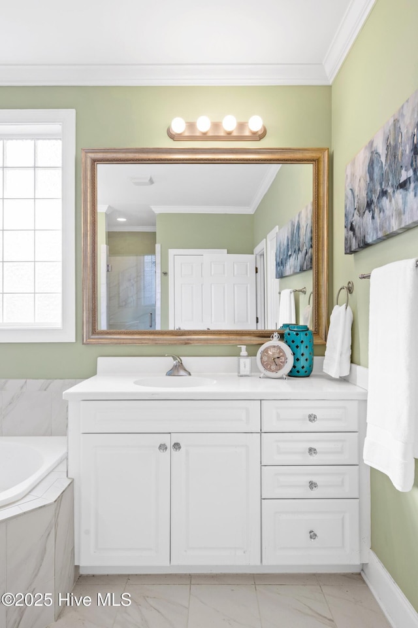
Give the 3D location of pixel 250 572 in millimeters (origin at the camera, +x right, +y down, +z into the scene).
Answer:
(183, 1139, 1932)

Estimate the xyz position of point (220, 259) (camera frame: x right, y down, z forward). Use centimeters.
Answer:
(6, -30, 240)

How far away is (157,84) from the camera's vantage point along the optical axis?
7.97 ft

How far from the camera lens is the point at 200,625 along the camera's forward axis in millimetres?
1655

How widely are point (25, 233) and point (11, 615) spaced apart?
190 cm

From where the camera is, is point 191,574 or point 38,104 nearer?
point 191,574

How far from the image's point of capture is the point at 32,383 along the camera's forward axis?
8.02 ft

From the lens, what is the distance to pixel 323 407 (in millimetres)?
1896

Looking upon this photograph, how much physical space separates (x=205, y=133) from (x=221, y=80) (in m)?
0.31

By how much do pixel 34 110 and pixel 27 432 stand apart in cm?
178

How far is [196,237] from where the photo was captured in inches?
94.7

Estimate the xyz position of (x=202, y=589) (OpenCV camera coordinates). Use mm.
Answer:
(-26, 1171, 1868)

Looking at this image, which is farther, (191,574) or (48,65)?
(48,65)

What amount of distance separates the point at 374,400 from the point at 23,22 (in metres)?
2.26

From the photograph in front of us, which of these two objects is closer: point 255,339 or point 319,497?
point 319,497

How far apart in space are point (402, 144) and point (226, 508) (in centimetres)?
158

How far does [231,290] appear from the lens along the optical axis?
2406mm

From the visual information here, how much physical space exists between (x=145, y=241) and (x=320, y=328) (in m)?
1.07

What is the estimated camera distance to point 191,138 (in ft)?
7.91

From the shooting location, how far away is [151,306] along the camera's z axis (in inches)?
95.4

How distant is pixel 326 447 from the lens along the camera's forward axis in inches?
74.5
